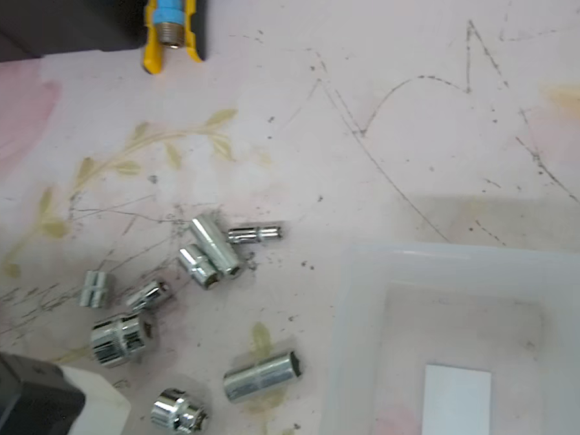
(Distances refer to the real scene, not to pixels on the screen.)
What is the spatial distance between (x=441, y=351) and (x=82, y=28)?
1.191ft

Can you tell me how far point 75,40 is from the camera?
403mm

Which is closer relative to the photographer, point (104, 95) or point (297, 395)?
point (297, 395)

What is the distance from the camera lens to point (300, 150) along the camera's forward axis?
1.035ft

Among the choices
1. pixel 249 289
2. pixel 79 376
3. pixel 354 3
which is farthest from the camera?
pixel 354 3

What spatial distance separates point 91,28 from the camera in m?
0.38

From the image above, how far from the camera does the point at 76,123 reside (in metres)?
0.41

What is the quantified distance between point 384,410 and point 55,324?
263 millimetres

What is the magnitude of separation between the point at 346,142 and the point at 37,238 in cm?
27.1

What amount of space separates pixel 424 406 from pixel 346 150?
0.16 m

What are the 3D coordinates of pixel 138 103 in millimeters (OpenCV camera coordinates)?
(-125, -88, 386)

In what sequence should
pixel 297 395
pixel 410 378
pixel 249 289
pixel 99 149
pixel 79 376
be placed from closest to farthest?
pixel 79 376
pixel 410 378
pixel 297 395
pixel 249 289
pixel 99 149

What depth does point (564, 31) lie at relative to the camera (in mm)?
269

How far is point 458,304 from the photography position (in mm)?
244

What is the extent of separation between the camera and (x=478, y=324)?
23.8cm

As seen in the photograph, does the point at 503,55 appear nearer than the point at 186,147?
Yes

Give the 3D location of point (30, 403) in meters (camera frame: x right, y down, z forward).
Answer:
(-0.085, 0.058, 0.148)

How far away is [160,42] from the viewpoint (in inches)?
14.95

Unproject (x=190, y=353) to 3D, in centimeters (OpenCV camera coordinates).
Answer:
(-6.8, 8.9, 30.3)

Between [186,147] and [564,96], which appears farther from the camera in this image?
[186,147]

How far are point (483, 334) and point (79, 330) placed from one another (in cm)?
29.2

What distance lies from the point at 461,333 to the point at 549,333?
0.05 m

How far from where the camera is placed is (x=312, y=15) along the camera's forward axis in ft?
1.13
